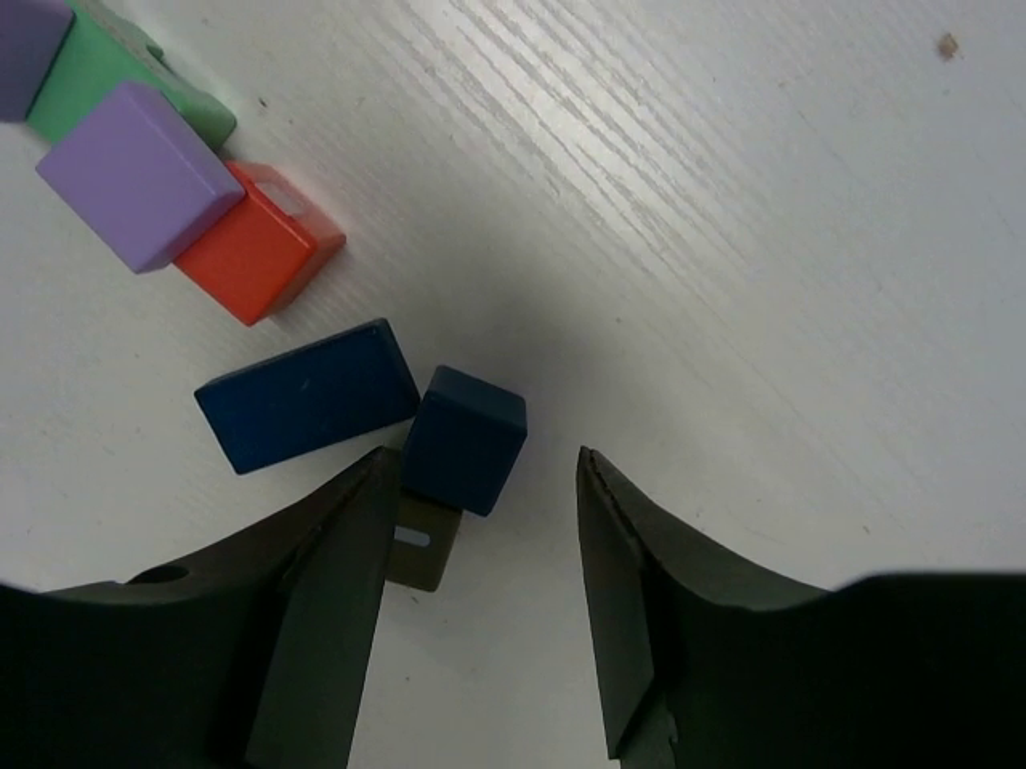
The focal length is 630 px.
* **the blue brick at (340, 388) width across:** 1.2 inches
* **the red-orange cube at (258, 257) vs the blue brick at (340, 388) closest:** the red-orange cube
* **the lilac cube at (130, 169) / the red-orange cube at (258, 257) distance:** 1.3 inches
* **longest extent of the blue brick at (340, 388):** 2.4 inches
